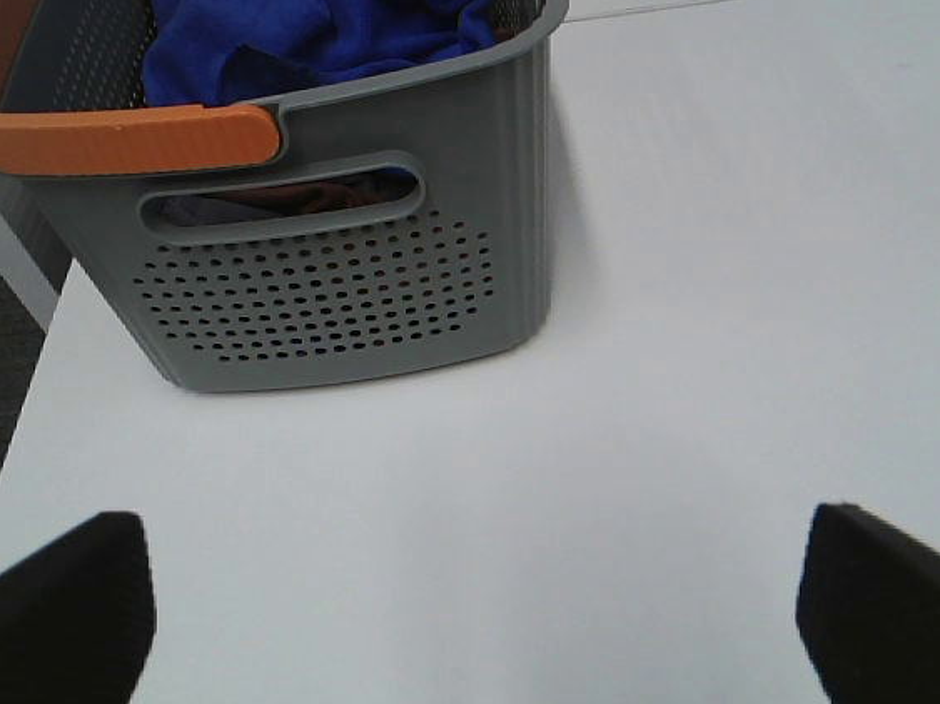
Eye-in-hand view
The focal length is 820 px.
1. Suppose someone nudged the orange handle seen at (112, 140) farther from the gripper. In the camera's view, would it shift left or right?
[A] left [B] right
[A] left
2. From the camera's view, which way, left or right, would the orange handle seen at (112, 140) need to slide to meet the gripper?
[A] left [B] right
[B] right
